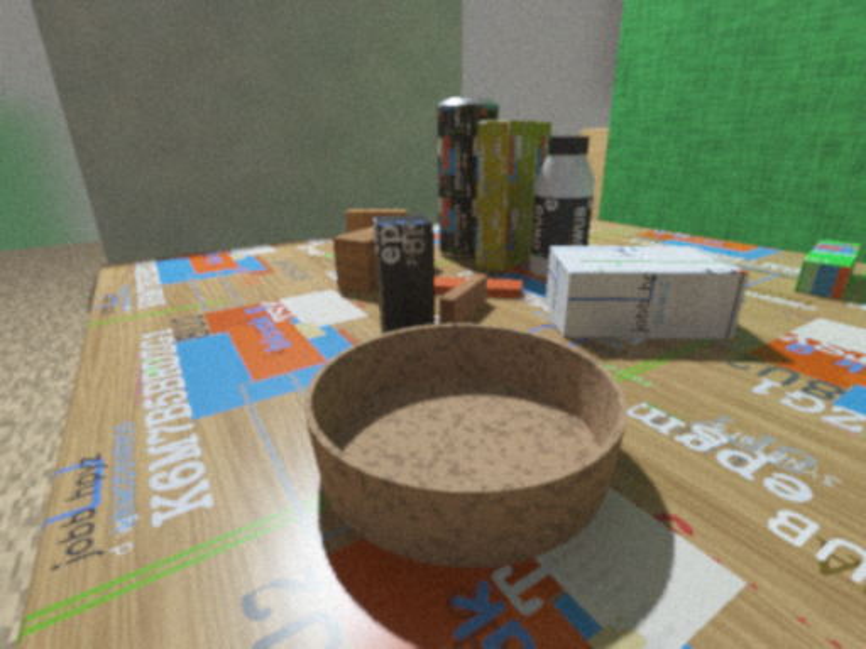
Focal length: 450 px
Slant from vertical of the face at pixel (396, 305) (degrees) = 0°
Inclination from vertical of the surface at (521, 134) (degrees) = 0°
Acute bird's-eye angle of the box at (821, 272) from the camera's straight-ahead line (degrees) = 45°
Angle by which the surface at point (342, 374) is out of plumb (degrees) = 4°
